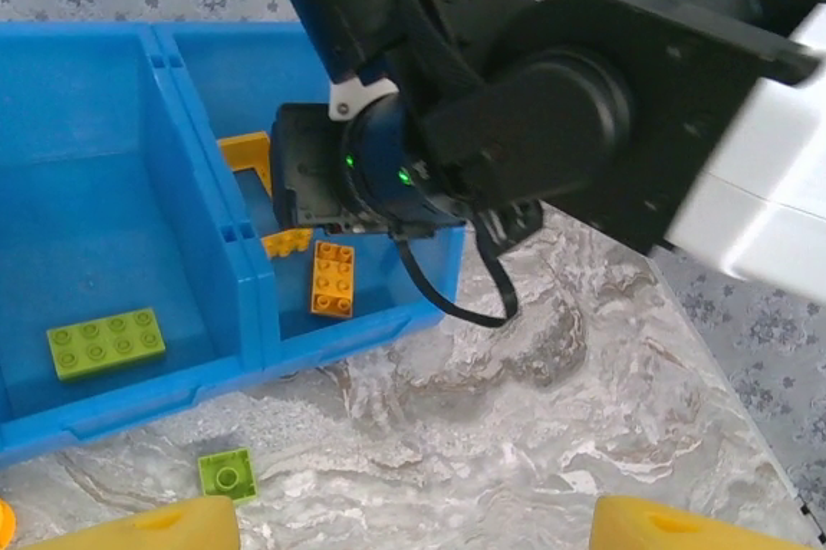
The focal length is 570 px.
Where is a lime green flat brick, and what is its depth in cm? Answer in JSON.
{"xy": [107, 343], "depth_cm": 35.8}
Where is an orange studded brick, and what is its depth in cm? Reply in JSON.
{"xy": [333, 279], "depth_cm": 44.0}
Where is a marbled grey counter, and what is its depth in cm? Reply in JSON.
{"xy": [543, 444], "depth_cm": 47.1}
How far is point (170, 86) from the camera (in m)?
0.354
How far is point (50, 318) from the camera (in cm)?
37.1
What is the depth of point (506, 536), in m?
0.423
